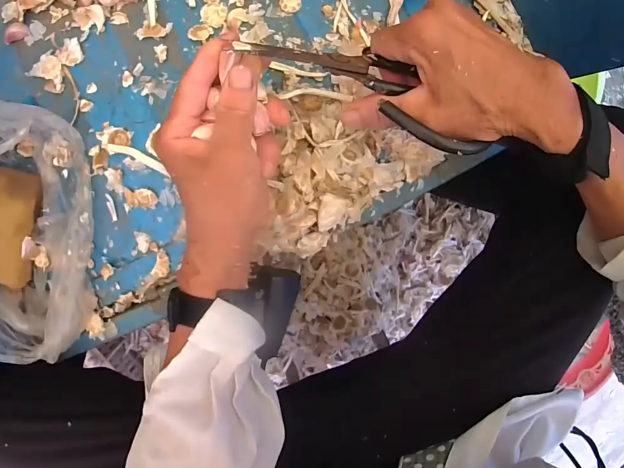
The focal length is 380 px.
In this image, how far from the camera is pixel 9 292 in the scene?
0.258m

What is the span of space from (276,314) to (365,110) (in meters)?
0.162

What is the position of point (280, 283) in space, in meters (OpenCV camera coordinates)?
(-0.023, 0.037, 0.284)

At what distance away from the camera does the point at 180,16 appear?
275mm

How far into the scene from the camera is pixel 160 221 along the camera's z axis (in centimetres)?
30.1

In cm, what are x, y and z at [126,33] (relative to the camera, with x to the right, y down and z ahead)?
(-15.4, -17.2, 26.8)

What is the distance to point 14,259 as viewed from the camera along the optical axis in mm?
250

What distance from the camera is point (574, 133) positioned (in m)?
0.181

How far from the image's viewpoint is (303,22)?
0.952 feet

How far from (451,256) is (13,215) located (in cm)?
63.1

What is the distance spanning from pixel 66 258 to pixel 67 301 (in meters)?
0.035

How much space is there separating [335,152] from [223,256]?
12.4cm

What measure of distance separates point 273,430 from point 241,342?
78 mm

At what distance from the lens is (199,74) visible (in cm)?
20.8

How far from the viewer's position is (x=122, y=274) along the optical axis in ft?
0.982

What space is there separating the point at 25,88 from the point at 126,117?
0.112m

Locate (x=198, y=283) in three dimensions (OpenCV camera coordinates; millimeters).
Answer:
(-69, 32, 230)

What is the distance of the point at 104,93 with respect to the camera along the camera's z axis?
0.275m
